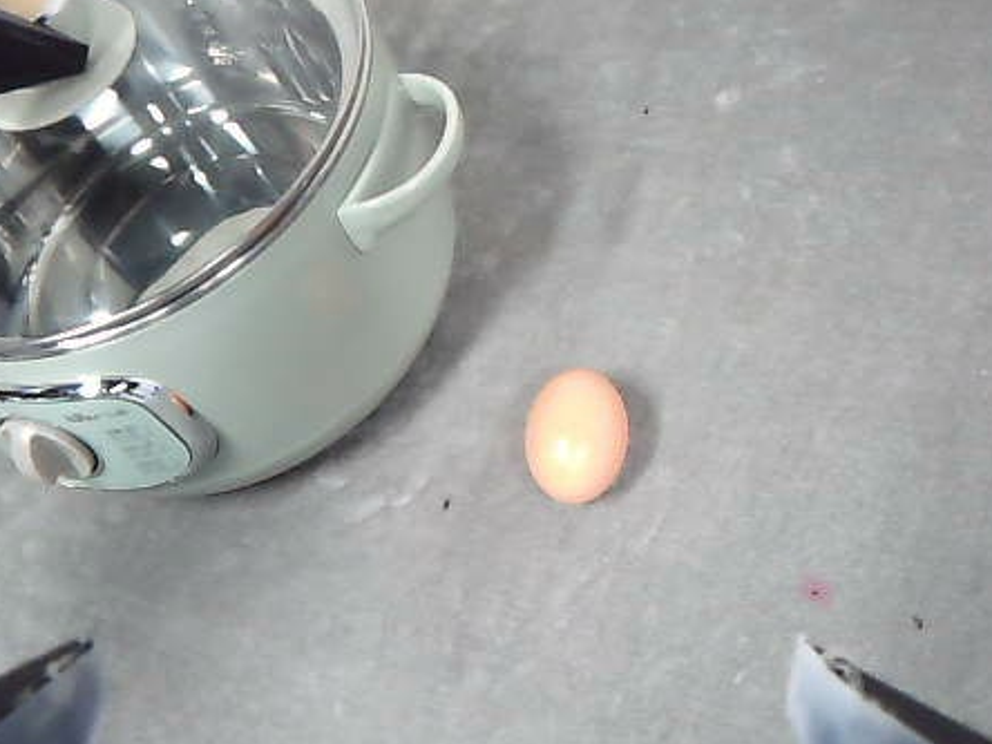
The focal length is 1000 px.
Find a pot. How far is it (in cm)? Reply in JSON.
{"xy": [251, 320], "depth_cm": 37.5}
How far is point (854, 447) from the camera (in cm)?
40.3
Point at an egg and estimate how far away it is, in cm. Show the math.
Location: (575, 436)
Edge pixels: (577, 369), (577, 503)
Size in the image = 503 - 369 = 134 px
Actual size ~ 5.6 cm
Distance = focal length * actual size / size in the image = 1000 * 5.6 / 134 = 41.8 cm
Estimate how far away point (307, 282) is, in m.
0.381
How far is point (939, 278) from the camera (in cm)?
42.7
